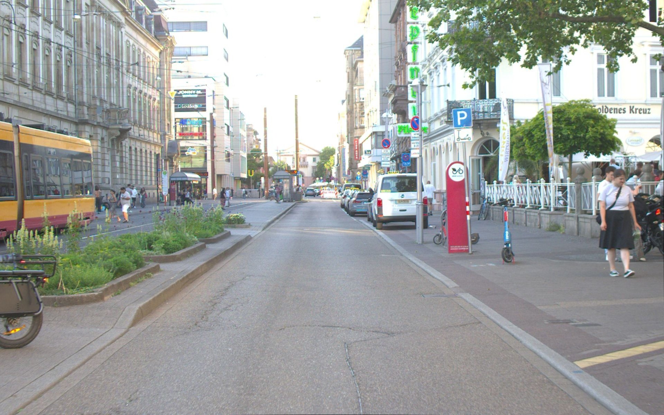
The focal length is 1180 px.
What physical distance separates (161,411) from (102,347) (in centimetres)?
348

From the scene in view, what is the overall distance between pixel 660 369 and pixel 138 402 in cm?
435

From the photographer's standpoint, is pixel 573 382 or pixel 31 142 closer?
pixel 573 382

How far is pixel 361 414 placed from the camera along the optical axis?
8171mm

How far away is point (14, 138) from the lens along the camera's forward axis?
102 ft

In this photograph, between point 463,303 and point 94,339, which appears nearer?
point 94,339

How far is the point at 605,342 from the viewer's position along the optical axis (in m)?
11.9

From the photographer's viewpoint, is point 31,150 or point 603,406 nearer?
point 603,406

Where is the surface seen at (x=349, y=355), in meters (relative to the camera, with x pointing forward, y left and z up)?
(11.06, -0.18, -1.41)

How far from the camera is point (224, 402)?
28.4 ft

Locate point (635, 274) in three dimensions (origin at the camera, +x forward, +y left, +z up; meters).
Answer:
(18.66, -4.81, -1.12)

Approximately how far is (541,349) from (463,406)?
310cm

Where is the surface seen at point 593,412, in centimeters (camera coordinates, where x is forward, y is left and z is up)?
(830, -184, -145)

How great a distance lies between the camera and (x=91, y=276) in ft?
50.2

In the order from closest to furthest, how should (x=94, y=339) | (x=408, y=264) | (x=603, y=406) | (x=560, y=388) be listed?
(x=603, y=406) → (x=560, y=388) → (x=94, y=339) → (x=408, y=264)

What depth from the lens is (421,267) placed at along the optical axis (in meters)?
23.6

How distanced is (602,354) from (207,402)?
408 centimetres

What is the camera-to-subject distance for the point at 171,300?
15.6m

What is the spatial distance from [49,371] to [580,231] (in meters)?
24.9

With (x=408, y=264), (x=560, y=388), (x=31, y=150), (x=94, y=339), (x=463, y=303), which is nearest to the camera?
(x=560, y=388)

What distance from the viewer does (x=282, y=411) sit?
27.3ft

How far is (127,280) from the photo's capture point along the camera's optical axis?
56.3 feet

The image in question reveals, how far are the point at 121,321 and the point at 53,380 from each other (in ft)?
11.9
